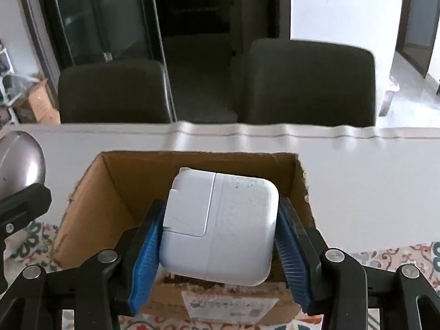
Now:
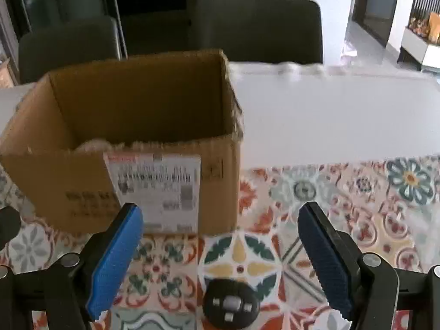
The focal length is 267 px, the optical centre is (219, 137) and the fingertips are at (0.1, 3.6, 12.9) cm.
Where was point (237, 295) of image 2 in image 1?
out of view
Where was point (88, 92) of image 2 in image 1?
[147, 177]
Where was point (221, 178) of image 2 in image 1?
[294, 305]
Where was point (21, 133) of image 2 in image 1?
[77, 228]
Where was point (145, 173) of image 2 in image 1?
[220, 302]
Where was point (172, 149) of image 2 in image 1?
[255, 294]
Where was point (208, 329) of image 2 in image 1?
out of view
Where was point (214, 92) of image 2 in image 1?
[284, 189]
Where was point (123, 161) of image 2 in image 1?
[201, 296]
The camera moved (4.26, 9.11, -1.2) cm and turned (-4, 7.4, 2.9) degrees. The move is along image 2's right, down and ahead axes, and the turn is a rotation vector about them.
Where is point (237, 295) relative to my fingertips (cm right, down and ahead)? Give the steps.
Match in image 1: out of view, so can't triangulate
Estimated depth ≈ 21.8 cm
Right of the camera ≈ 1.6 cm
Down from the camera ≈ 14.8 cm
From the fingertips = (right, down, depth) − fingertips = (1.6, 14.8, 21.8) − (0.1, 3.6, 12.9) = (1.5, 11.2, 8.9) cm
Would the fingertips close on that exact spot? no
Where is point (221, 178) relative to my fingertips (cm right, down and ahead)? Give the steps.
Match in image 1: (294, 305)
Lens distortion: too large to triangulate
Estimated depth ≈ 21.1 cm
Right of the camera = (x − centre x) × depth ÷ focal length = (221 − 219) × 21.1 ÷ 267 = 0.2 cm
Down from the camera = (y − centre y) × depth ÷ focal length = (178 − 137) × 21.1 ÷ 267 = 3.2 cm
From the fingertips = (right, down, depth) − fingertips = (0.2, 3.2, 21.1) − (0.1, 3.6, 12.9) = (0.1, -0.4, 8.2) cm
Would the fingertips close on that exact spot? no
